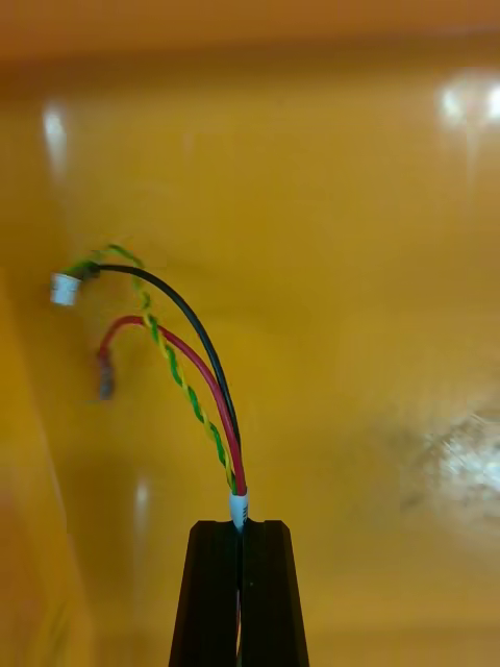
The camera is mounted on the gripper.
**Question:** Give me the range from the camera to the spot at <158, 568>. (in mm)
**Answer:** 171 millimetres

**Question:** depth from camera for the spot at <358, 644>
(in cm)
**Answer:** 18.5 centimetres

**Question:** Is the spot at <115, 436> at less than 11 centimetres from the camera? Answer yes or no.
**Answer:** No

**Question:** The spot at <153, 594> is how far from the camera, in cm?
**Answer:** 17.6 centimetres

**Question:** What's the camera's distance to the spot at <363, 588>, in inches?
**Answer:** 6.9 inches

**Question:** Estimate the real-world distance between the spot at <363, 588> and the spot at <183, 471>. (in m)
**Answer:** 0.095 metres

